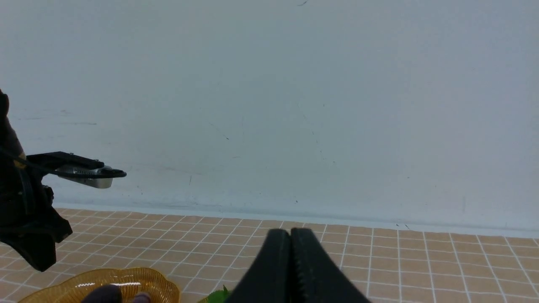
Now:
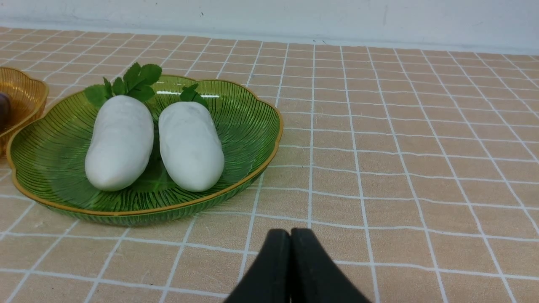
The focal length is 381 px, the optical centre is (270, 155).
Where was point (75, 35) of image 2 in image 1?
[195, 221]
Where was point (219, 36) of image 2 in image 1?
[310, 220]
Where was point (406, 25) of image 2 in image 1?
[487, 213]
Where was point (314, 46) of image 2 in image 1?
[397, 232]
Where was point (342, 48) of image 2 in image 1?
[425, 234]
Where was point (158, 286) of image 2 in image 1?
out of view
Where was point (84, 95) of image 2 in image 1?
[208, 300]
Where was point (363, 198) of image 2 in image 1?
out of view
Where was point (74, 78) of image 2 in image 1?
[196, 269]
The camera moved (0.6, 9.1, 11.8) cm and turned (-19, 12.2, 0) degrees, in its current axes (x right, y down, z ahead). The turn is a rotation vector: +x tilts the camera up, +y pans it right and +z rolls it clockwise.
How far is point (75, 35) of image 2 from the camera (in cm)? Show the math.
Same point in image 1: (195, 221)
Lens distortion: small
Corrected for the turn = (195, 221) rotated by (19, -12.2, 0) degrees = (105, 93)
Disparity in y = 93 - 35 = 58 px
Pixels from centre = 93 - 155 = -62 px
Depth = (focal length × move down - pixels from centre × move ahead) / disparity = (381 × 9.1 - (-62) × 11.8) / 58 = (3467.1 - (-731.6)) / 58 = 4198.7 / 58 = 72.4 cm
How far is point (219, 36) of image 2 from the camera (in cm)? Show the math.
Same point in image 1: (310, 220)
Lens distortion: small
Corrected for the turn = (310, 220) rotated by (19, -12.2, 0) degrees = (228, 92)
Disparity in y = 92 - 36 = 56 px
Pixels from centre = 92 - 155 = -63 px
Depth = (focal length × move down - pixels from centre × move ahead) / disparity = (381 × 9.1 - (-63) × 11.8) / 56 = (3467.1 - (-743.4)) / 56 = 4210.5 / 56 = 75.2 cm
